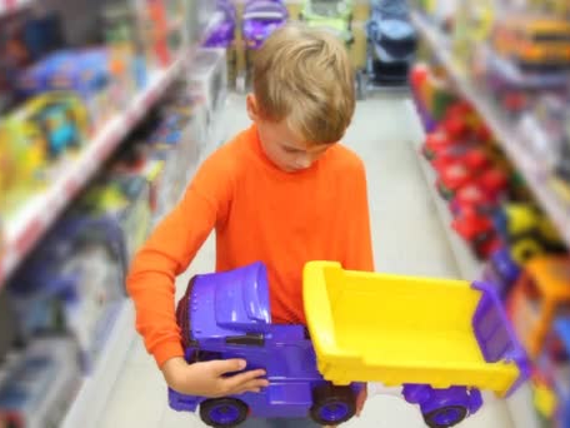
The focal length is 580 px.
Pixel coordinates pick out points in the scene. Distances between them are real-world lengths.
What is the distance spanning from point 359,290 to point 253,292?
0.81 feet

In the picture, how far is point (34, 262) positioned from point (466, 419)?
50.5 inches

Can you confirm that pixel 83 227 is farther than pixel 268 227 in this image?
Yes

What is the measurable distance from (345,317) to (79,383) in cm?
78

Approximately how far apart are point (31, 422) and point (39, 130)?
62cm

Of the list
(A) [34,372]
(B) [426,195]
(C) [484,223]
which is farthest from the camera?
(B) [426,195]

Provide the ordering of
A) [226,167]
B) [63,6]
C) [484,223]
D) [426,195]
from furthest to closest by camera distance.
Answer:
[426,195]
[484,223]
[63,6]
[226,167]

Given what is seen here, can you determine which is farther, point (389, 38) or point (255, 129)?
point (389, 38)

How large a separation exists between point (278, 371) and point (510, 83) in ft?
3.52

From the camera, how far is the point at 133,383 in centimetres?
183

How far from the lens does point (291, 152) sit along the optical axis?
97cm

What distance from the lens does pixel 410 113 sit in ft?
12.7

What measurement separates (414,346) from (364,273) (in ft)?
0.67

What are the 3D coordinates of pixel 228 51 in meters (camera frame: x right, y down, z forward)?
(-0.43, -1.21, 4.40)

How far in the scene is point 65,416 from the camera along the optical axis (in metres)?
1.45

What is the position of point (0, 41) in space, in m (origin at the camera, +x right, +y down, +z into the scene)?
(-0.63, -0.38, 1.33)

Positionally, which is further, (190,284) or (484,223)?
(484,223)

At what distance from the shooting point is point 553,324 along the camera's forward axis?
140cm

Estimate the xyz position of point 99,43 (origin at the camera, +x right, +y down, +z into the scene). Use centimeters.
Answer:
(-53, -49, 169)

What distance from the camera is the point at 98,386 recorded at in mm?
1659

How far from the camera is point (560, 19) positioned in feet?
4.51

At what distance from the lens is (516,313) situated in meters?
1.61

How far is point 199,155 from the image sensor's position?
9.50 ft
